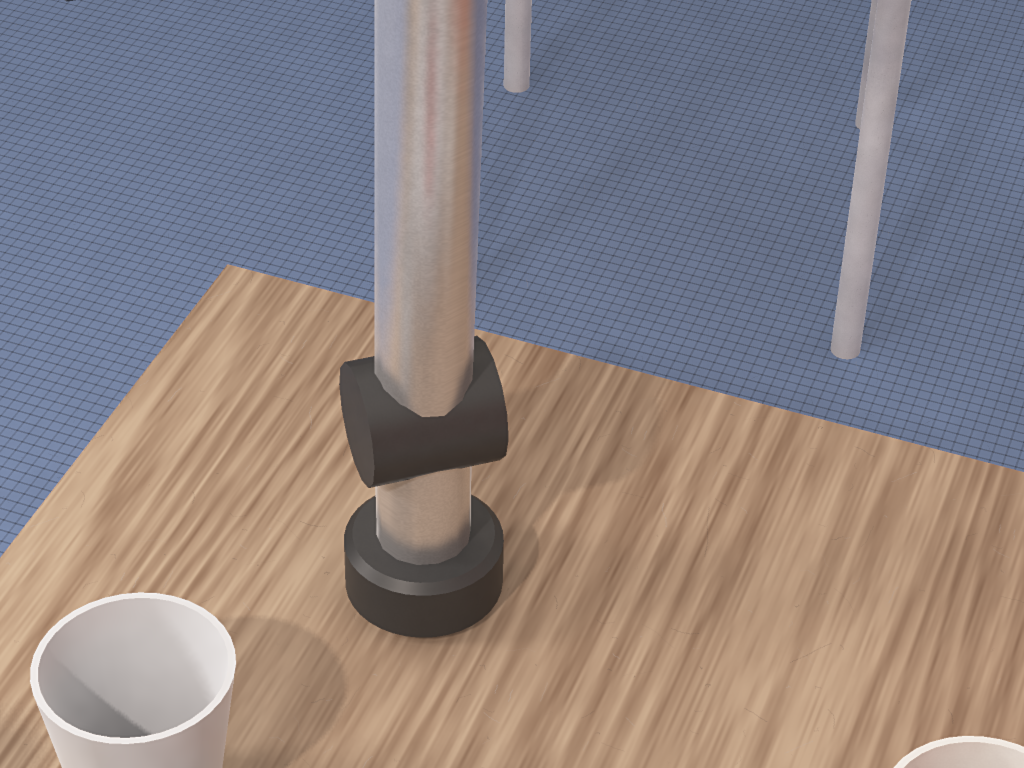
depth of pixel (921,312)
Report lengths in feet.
7.8 feet.
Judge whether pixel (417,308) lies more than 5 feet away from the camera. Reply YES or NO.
NO.
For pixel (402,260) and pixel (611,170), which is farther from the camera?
Pixel (611,170).
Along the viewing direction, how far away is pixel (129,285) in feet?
7.8 feet.
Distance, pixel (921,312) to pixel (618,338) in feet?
1.0 feet.
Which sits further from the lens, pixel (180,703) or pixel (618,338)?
Pixel (618,338).
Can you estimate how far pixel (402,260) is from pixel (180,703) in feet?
0.7 feet.
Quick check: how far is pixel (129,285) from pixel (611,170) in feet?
1.7 feet.
